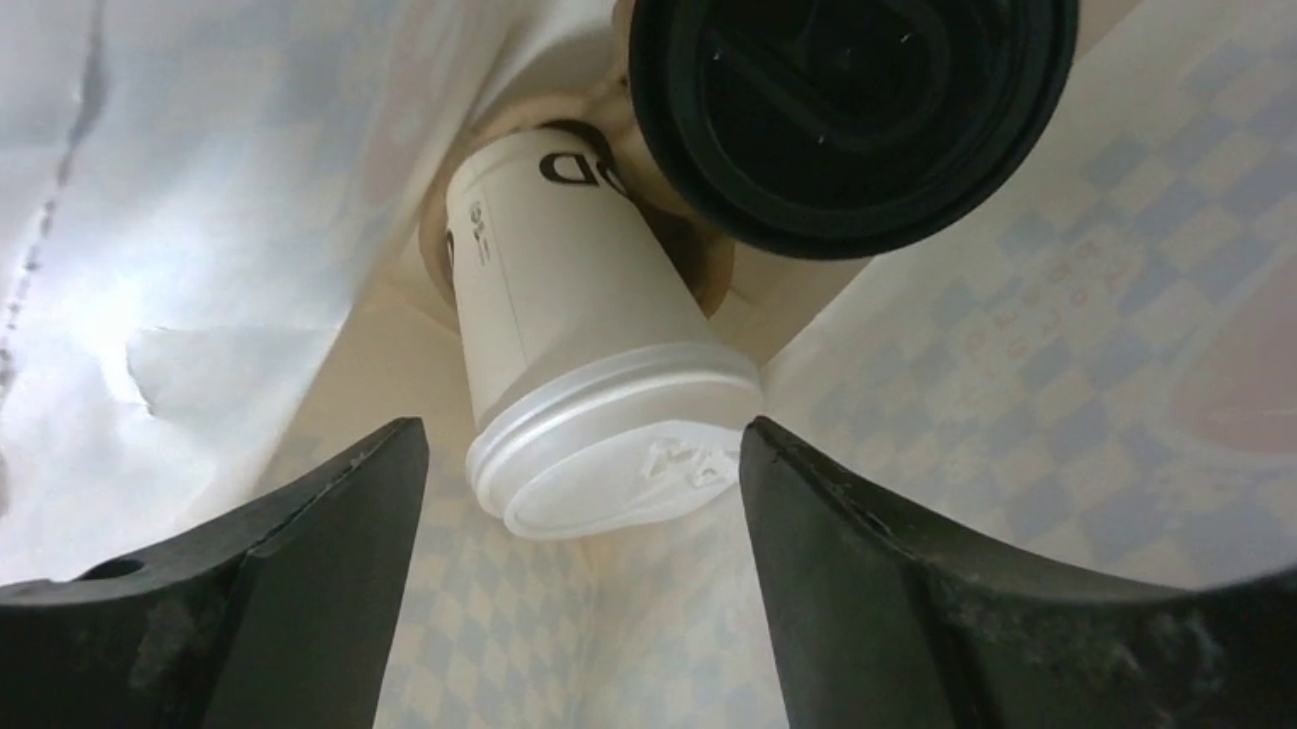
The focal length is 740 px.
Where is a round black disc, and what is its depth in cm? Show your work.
Pixel: (854, 67)
Opposite edges: (633, 86), (1061, 86)
Size in pixels = 1061 − 633 = 428 px
Real size ≈ 8.1 cm
Distance = focal length × real size ÷ size in pixels = 740 × 8.1 ÷ 428 = 14.0 cm
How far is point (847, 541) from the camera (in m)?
0.09
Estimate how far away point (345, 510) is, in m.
0.10
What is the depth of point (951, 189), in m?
0.15
